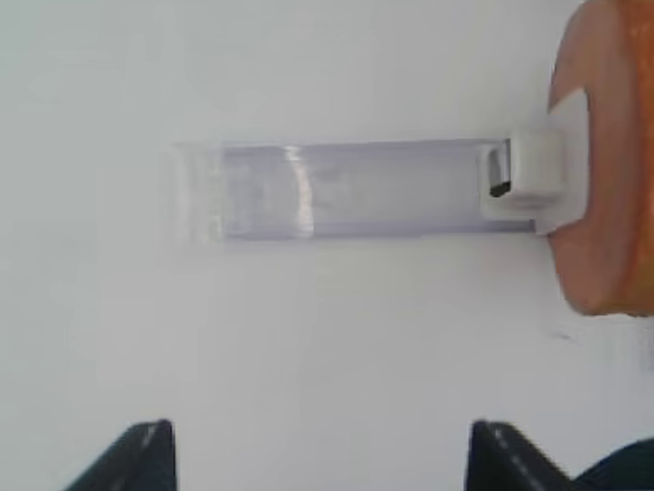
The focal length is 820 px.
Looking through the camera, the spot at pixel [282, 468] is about 29 cm away.
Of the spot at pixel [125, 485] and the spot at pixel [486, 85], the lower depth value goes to the spot at pixel [125, 485].
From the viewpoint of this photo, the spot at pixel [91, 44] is 30 cm away.
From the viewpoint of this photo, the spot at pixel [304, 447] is 29 cm away.
